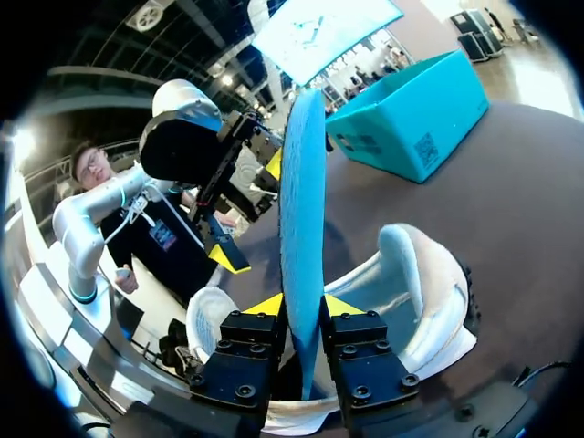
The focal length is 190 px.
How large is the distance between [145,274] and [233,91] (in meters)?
5.817

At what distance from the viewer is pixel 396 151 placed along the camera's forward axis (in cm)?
26.3

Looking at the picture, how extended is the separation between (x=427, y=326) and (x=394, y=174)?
327 millimetres

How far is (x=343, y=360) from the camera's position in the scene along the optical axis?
0.193 ft

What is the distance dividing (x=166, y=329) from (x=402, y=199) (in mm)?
3086

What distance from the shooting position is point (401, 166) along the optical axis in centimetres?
28.5

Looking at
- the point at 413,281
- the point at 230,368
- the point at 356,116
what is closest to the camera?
the point at 230,368

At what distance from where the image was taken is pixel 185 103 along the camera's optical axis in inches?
7.00

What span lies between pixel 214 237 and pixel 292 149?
0.141 metres

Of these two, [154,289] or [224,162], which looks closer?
[224,162]

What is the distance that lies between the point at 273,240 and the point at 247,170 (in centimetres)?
271.8

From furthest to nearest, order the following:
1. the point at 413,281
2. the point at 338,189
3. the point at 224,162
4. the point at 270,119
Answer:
the point at 270,119 → the point at 338,189 → the point at 224,162 → the point at 413,281

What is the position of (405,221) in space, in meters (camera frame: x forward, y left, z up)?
(0.243, -0.141, 0.004)

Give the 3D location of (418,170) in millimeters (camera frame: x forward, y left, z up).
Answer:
(250, -174, 83)

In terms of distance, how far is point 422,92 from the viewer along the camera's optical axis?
0.196 metres

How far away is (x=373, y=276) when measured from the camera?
0.413ft

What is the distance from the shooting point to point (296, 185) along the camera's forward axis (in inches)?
2.62

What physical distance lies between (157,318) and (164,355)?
0.924 meters

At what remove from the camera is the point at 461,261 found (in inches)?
5.68

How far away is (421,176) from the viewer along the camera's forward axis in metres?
0.254

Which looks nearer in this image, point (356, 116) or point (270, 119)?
point (356, 116)

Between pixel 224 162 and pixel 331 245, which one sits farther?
pixel 331 245

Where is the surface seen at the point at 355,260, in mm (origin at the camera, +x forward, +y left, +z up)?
(267, -73, -52)
